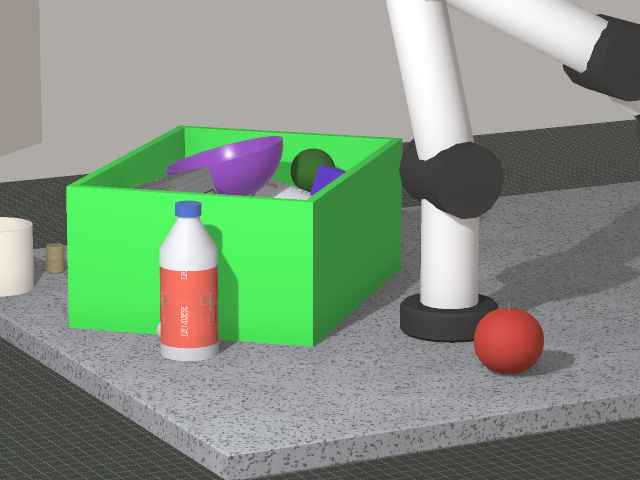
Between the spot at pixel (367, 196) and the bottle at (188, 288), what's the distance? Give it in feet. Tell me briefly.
Roughly 1.2 ft.
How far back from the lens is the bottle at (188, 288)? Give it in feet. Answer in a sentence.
The depth is 10.1 ft.
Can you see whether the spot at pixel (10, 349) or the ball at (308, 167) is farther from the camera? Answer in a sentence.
The spot at pixel (10, 349) lies farther out.
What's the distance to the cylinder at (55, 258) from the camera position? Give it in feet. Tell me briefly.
Roughly 11.5 ft.
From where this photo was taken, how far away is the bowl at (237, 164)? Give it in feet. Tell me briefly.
10.9 ft, roughly.
